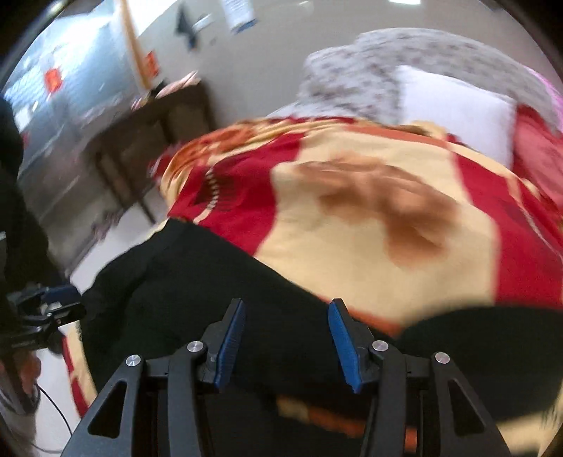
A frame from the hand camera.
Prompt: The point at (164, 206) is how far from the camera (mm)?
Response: That's 1469 mm.

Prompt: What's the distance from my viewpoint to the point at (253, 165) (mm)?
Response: I'd estimate 276 mm.

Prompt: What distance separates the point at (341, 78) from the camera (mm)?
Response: Maybe 578 mm.

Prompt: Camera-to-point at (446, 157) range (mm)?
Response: It's 235 mm away.

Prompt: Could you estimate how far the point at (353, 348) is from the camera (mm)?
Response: Looks like 77 mm.

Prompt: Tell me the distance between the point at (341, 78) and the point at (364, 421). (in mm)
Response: My estimate is 885 mm.

